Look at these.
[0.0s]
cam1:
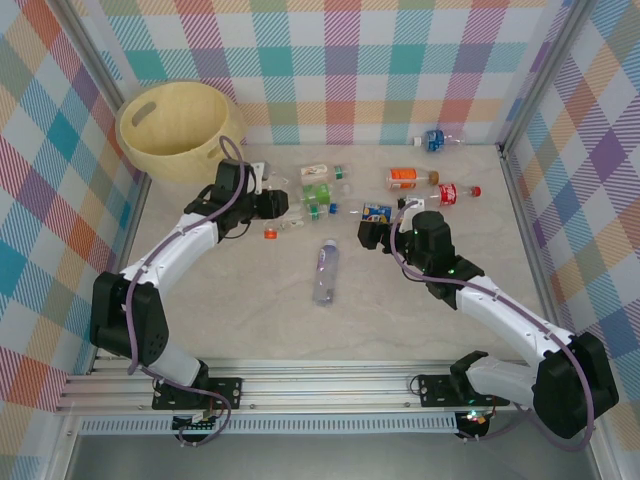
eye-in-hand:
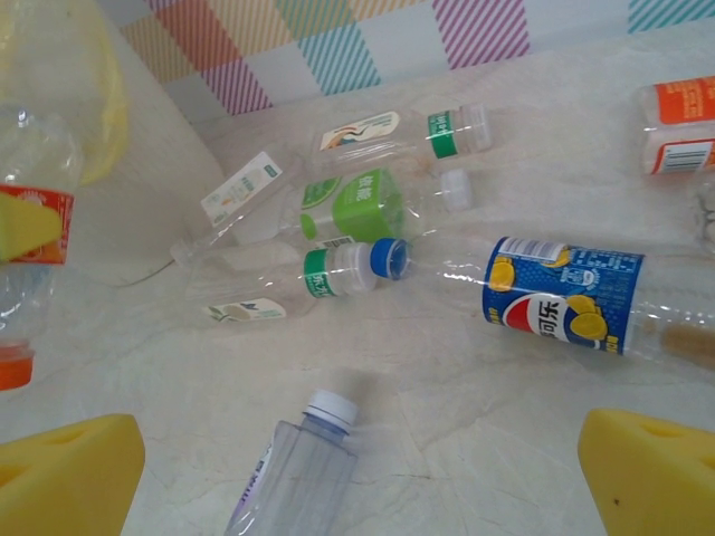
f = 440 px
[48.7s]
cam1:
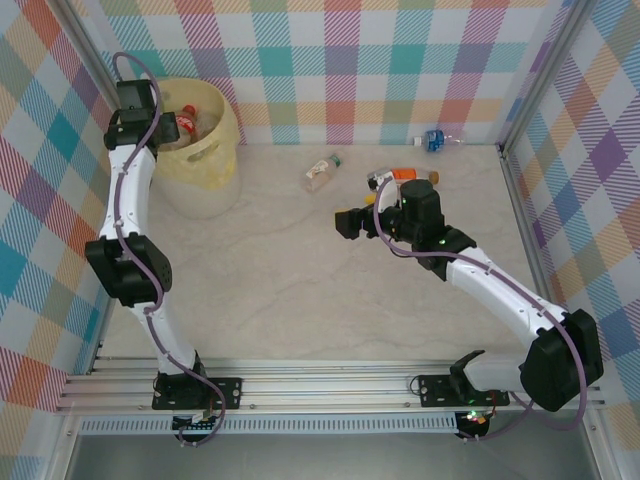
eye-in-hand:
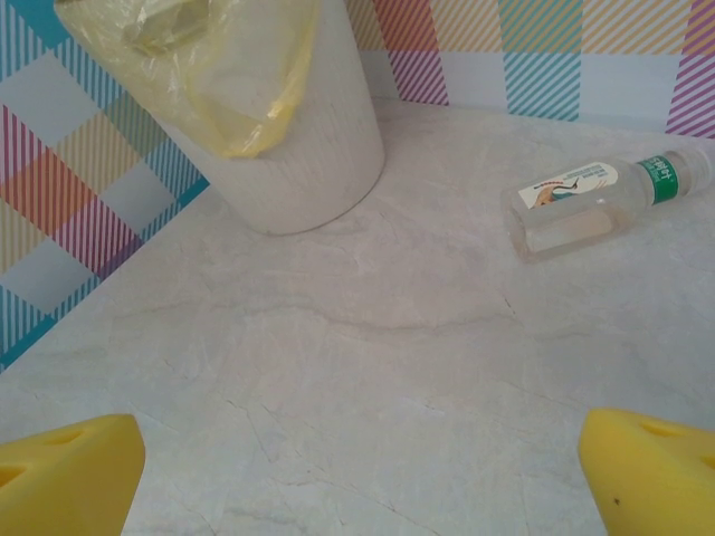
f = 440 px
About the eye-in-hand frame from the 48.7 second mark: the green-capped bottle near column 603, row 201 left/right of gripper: Right.
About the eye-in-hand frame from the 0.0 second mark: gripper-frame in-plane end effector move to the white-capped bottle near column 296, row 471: Left 0.034 m / down 0.142 m.
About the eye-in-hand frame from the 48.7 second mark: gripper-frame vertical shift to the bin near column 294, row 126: Up 0.010 m.
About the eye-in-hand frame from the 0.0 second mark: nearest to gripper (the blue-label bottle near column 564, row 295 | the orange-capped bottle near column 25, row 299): The blue-label bottle.
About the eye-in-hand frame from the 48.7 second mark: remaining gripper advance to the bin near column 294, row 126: 0.373 m.
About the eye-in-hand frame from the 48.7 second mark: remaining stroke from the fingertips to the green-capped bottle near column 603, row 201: 0.287 m.
